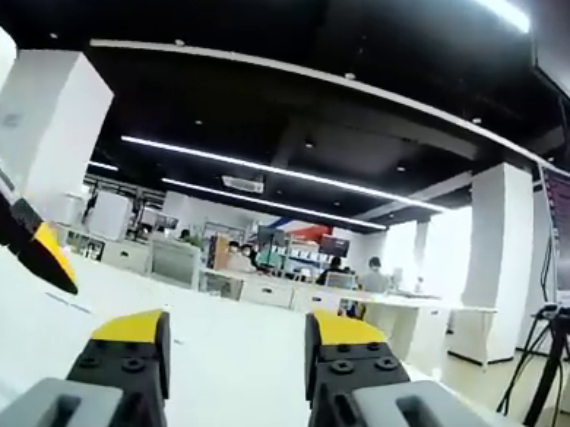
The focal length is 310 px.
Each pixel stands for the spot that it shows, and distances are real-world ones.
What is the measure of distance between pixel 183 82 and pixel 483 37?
10.287ft

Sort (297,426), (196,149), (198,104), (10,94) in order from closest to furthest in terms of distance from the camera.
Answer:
1. (297,426)
2. (10,94)
3. (198,104)
4. (196,149)

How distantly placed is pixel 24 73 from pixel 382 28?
372.3 centimetres

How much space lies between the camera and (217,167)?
4.71 meters

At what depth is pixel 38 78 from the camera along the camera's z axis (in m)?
2.27

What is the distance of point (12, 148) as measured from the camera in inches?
83.21

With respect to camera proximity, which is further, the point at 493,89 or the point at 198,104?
the point at 198,104

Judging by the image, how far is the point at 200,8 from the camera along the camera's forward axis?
2.11 metres

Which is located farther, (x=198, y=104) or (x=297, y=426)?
(x=198, y=104)

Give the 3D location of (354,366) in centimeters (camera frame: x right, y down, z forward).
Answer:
(2.0, 4.3, 7.7)

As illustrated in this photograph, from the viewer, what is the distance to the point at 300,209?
4.93 m

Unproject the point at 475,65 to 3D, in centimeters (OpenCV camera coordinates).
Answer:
(185.8, -129.3, 224.6)

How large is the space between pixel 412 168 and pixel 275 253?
8.115 ft

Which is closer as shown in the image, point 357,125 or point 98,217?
point 98,217

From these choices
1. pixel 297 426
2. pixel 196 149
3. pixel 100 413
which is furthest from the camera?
pixel 196 149

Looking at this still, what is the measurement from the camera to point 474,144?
3.37 m

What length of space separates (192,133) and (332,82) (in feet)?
7.60

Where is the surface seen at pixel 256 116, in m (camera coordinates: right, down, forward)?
(-0.334, -1.188, 3.640)

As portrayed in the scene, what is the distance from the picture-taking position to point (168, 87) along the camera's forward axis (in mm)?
3208

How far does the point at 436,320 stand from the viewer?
2577 millimetres

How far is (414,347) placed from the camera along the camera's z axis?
2.51 metres

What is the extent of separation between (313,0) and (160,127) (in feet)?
10.02

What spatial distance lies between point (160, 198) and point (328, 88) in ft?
10.25
